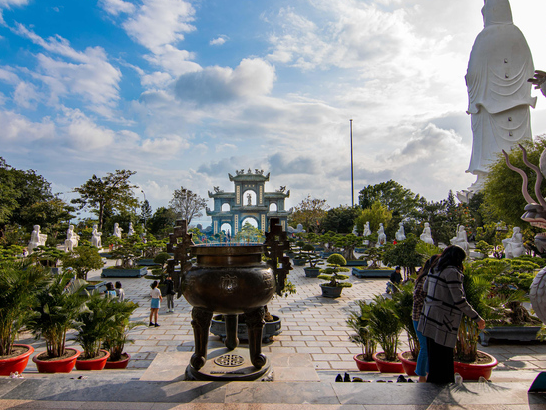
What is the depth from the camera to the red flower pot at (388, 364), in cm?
470.3
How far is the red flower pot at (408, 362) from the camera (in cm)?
436.7
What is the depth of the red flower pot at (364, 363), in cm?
502.7
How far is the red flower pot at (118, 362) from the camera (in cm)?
513.3
